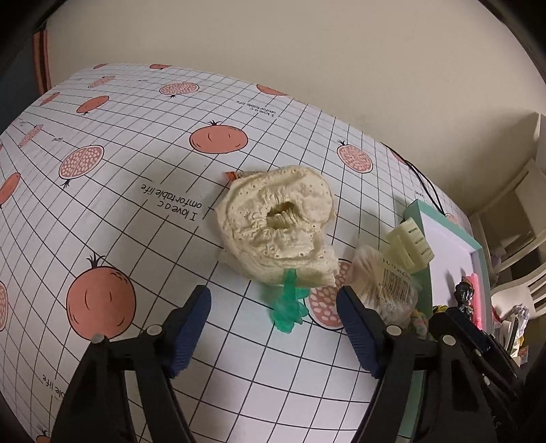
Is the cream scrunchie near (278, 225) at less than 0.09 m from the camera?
no
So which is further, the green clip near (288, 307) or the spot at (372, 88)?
the spot at (372, 88)
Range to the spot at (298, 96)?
0.392 m
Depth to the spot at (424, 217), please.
0.250 m
